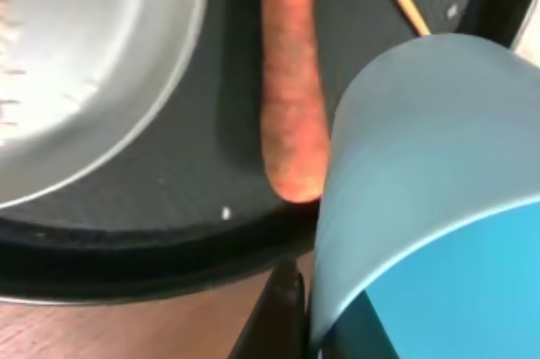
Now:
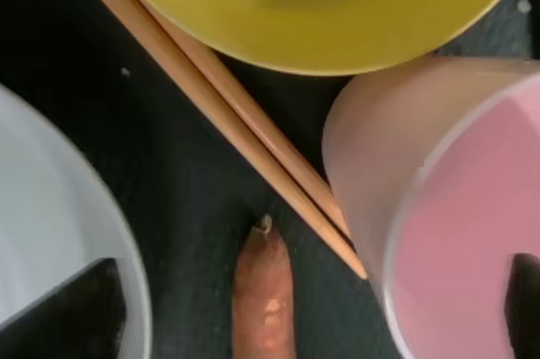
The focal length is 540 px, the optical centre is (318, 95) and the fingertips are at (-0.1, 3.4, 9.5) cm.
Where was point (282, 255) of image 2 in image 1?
out of view
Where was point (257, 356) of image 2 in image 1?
[285, 9]
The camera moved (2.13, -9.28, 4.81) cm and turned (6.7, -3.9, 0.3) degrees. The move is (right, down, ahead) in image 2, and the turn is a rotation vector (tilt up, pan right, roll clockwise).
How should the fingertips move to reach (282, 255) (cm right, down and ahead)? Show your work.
Match in image 1: out of view, so can't triangulate
Depth ≈ 17.7 cm
Right of the camera = (x − centre x) × depth / focal length = (282 − 318) × 17.7 / 540 = -1.2 cm
Down from the camera = (y − centre y) × depth / focal length = (255 − 95) × 17.7 / 540 = 5.2 cm
From the fingertips = (right, down, depth) − fingertips = (-1.2, 5.2, 17.7) − (-0.1, 3.4, 9.5) = (-1.1, 1.8, 8.2) cm
Between the fingers? no
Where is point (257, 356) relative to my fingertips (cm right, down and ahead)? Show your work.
Match in image 1: (285, 9)
Lens distortion: small
Corrected for the turn = (285, 9) rotated by (-6.7, 3.9, -0.3) degrees = (322, 73)
Parallax in y = 73 − 356 = -283 px
Pixels from centre = 73 − 95 = -22 px
Depth = (focal length × move down − pixels from centre × move ahead) / parallax = (540 × (-9.28) − (-22) × 4.81) / (-283) = (-5011.2 − (-105.82)) / (-283) = -4905.38 / (-283) = 17.3 cm
Right of the camera = (x − centre x) × depth / focal length = (257 − 318) × 17.3 / 540 = -2.0 cm
Down from the camera = (y − centre y) × depth / focal length = (356 − 95) × 17.3 / 540 = 8.4 cm
From the fingertips = (right, down, depth) − fingertips = (-2.0, 8.4, 17.3) − (-0.1, 3.4, 9.5) = (-1.9, 5.0, 7.8) cm
Between the fingers? no
